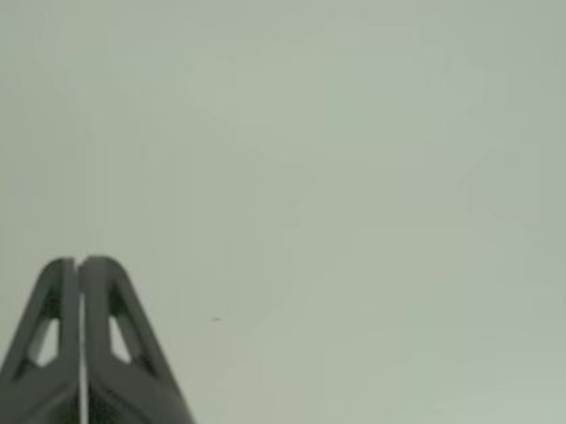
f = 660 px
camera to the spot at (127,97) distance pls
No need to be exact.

Roughly 65 cm from the viewpoint.

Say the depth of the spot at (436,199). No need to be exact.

Its depth is about 79 cm.

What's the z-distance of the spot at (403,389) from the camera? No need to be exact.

Close to 96 cm.

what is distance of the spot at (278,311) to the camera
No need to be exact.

I'd estimate 84 cm.

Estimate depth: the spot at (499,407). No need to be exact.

The spot at (499,407) sits about 101 cm away.

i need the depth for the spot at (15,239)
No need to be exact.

70 cm or so.

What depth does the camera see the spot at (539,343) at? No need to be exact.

Depth: 95 cm.

